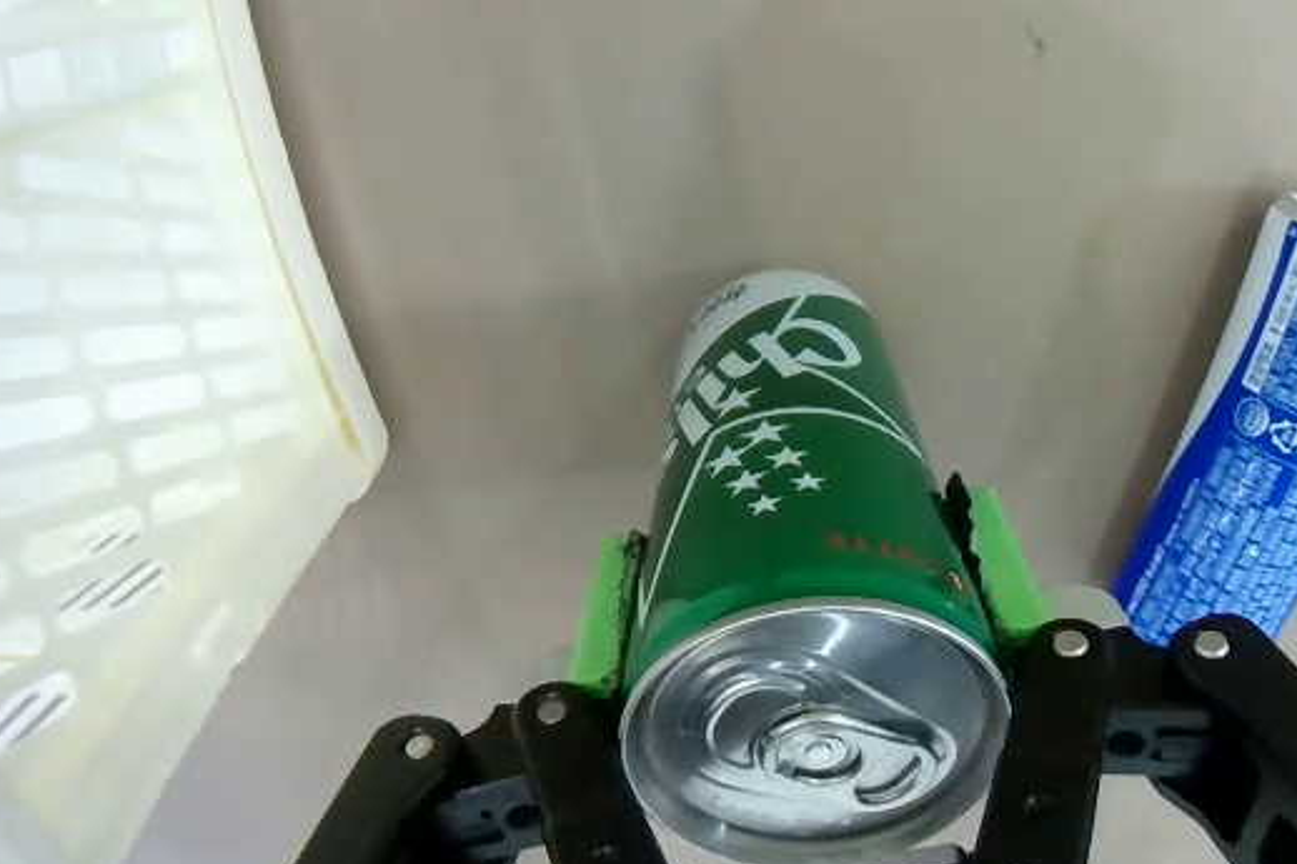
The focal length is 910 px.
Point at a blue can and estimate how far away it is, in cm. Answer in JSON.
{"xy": [1283, 426], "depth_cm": 19.1}
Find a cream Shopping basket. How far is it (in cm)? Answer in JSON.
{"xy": [111, 201], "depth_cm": 14.8}
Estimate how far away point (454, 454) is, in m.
0.24
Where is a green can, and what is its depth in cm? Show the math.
Pixel: (802, 452)
Opposite edges: (642, 567), (965, 567)
Size in the image = 965 - 642 = 323 px
Physical size: about 4.6 cm
Depth = focal length * physical size / size in the image = 910 * 4.6 / 323 = 13.0 cm
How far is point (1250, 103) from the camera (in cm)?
20.9
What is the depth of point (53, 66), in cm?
13.1
